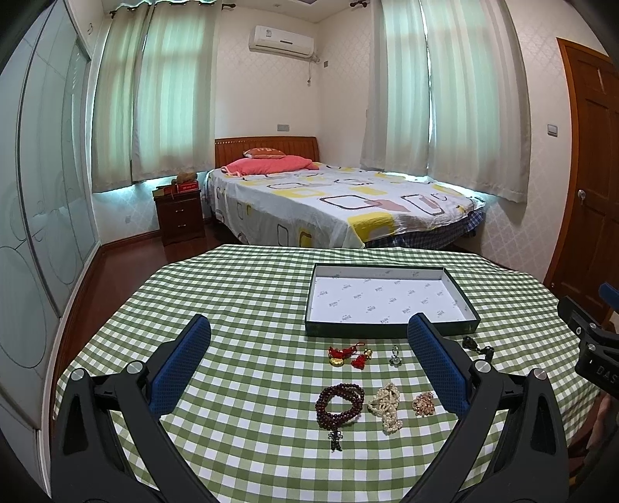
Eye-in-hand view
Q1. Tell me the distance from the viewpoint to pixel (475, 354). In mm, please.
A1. 316mm.

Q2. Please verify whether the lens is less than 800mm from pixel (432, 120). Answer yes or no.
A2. No.

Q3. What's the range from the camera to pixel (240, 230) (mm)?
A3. 1599mm.

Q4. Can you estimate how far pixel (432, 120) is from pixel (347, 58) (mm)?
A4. 1410mm.

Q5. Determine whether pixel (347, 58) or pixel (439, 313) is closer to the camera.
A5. Pixel (439, 313).

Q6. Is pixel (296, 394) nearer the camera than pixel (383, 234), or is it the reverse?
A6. Pixel (296, 394).

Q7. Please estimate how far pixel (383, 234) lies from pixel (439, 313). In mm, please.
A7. 458mm.

